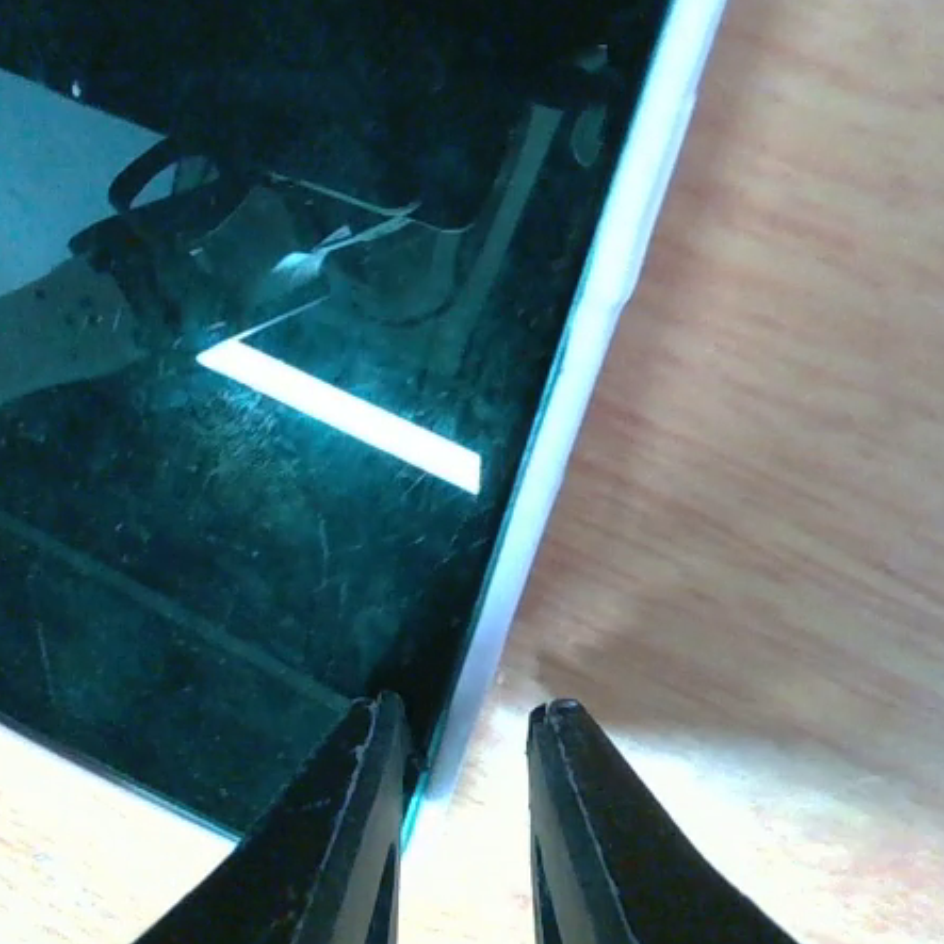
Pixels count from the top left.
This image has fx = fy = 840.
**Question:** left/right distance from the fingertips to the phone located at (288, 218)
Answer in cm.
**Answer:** Estimate: 1.7 cm to the left.

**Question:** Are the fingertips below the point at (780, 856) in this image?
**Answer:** No.

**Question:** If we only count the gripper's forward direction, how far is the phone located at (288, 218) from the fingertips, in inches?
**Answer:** I'd say 0.4 in.

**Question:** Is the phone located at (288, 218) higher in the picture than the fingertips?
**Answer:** Yes.

